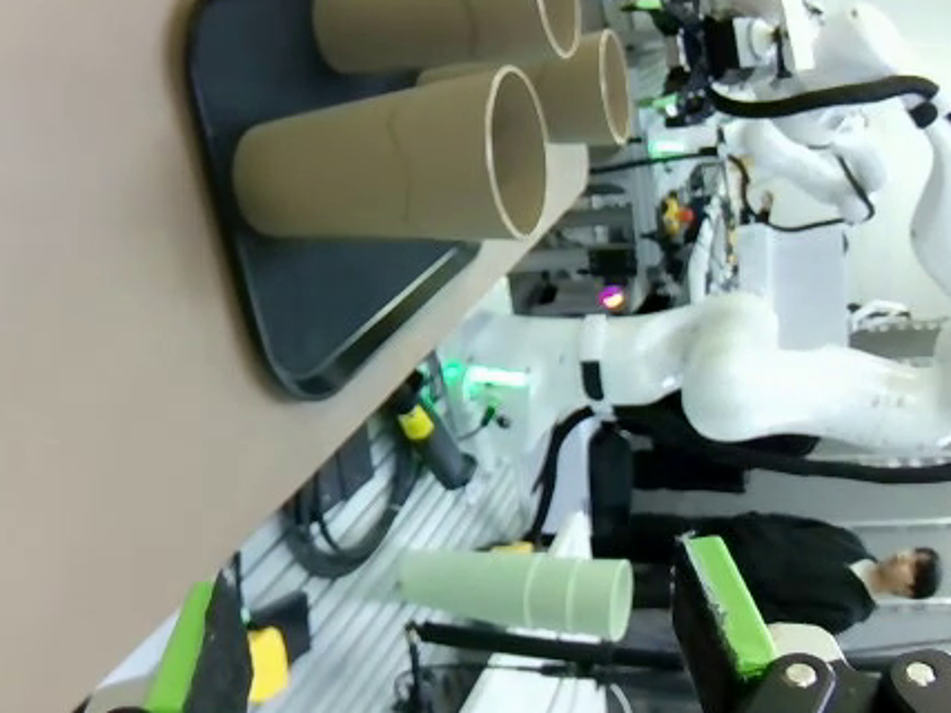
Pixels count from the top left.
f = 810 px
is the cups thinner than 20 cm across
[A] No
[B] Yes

[B] Yes

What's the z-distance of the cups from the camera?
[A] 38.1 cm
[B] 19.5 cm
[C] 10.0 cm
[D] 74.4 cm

[A] 38.1 cm

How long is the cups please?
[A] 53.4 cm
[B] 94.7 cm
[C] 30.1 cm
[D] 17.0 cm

[D] 17.0 cm

